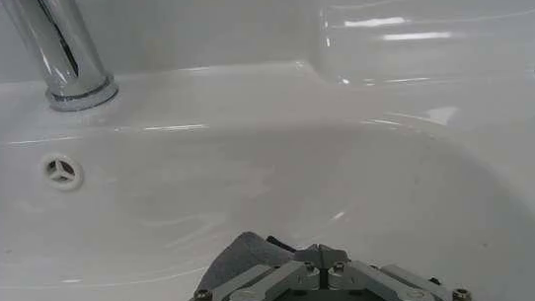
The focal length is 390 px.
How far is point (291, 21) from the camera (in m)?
0.305
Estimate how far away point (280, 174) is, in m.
0.258
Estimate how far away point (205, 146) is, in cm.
25.6
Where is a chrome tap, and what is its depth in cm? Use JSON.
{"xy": [47, 27], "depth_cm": 25.4}
